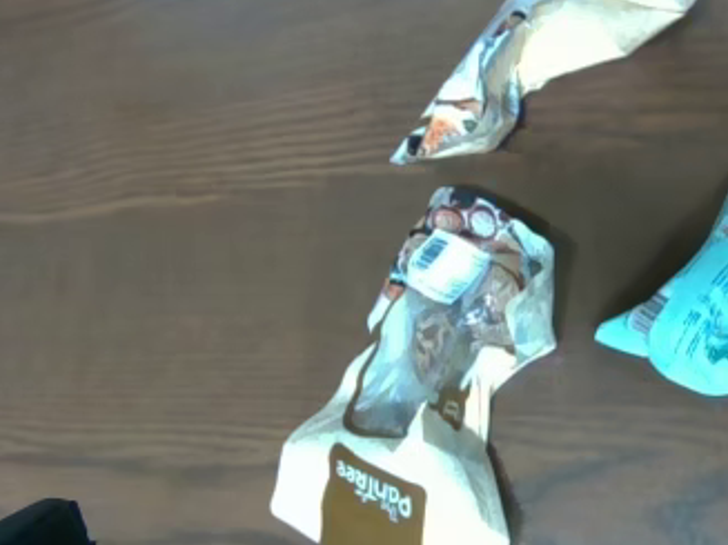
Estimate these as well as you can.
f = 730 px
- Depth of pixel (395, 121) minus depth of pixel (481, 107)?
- ~8.5cm
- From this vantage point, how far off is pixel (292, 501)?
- ~42.8cm
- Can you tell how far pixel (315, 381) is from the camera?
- ~46.0cm
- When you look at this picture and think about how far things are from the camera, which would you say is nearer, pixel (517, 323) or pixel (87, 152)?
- pixel (517, 323)
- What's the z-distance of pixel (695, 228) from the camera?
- ~39.3cm
